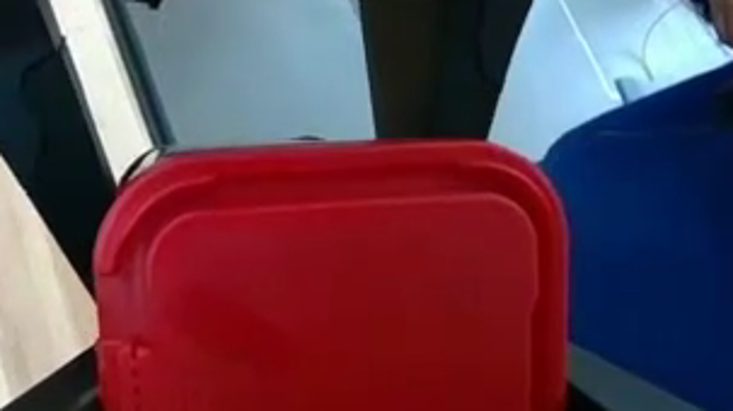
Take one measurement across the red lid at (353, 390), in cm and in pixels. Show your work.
Real span ≈ 4.5 cm
Edge pixels: (100, 390), (564, 390)
Span in the image = 564 - 100 = 464 px
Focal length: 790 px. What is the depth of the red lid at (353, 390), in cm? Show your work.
Depth = focal length * real span / span in the image = 790 * 4.5 / 464 = 7.7 cm
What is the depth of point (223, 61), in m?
2.045
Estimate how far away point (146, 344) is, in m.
0.071
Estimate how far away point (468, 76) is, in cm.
11.7
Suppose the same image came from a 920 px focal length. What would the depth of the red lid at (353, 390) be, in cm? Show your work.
Depth = focal length * real span / span in the image = 920 * 4.5 / 464 = 8.9 cm
